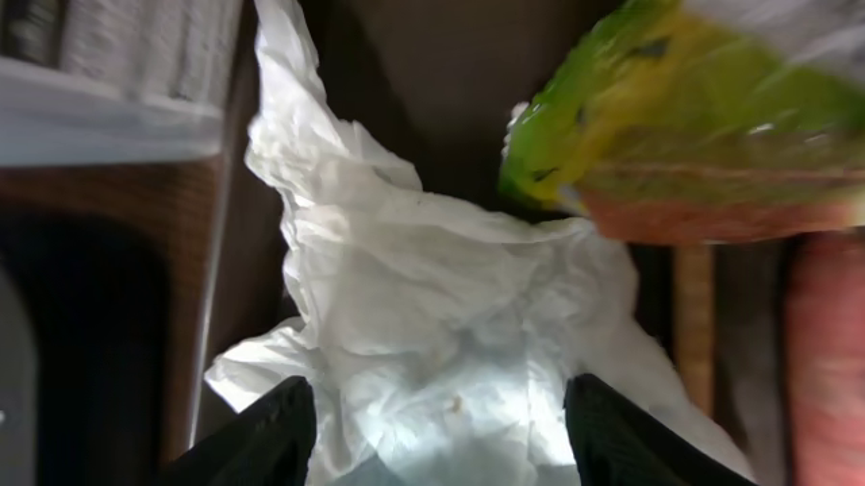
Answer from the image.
### Would you say my fingertips are to the left of the yellow-green wrapper at (x=689, y=122)? Reply YES or NO.
YES

### The yellow-green wrapper at (x=689, y=122) is where the crumpled white napkin at (x=433, y=311) has to end up. Which way does it move, left or right?
Right

### On screen, must the crumpled white napkin at (x=433, y=311) move down or up to reach the yellow-green wrapper at (x=689, y=122)?
Up

